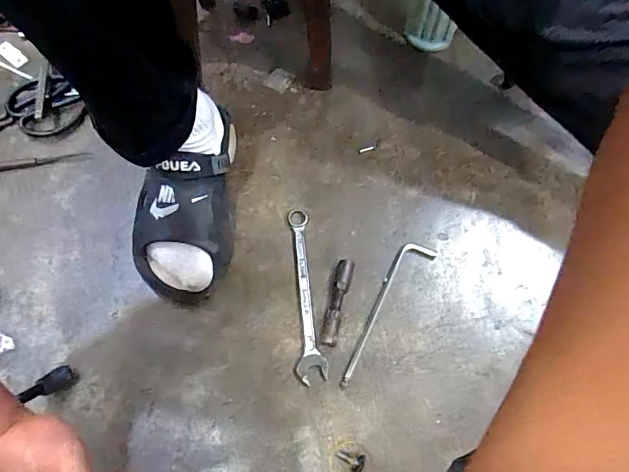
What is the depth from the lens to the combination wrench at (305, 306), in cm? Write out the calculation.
Opposite edges: (301, 209), (308, 386)
True size parallel to the image plane ≈ 21.1 cm
Size in pixels = sqrt((308 - 301)^2 + (386 - 209)^2) = 177 px
Focal length ≈ 450 px
Distance from the camera = focal length * true size / size in pixels = 450 * 21.1 / 177 = 53.6 cm
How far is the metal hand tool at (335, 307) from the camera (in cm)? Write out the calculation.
Opposite edges: (346, 258), (326, 346)
True size parallel to the image plane ≈ 10.4 cm
Size in pixels = sqrt((346 - 326)^2 + (346 - 258)^2) = 90 px
Distance from the camera = focal length * true size / size in pixels = 450 * 10.4 / 90 = 52.0 cm
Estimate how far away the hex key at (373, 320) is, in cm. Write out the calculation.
Opposite edges: (434, 250), (340, 385)
True size parallel to the image plane ≈ 19.0 cm
Size in pixels = sqrt((434 - 340)^2 + (385 - 250)^2) = 165 px
Distance from the camera = focal length * true size / size in pixels = 450 * 19.0 / 165 = 51.8 cm
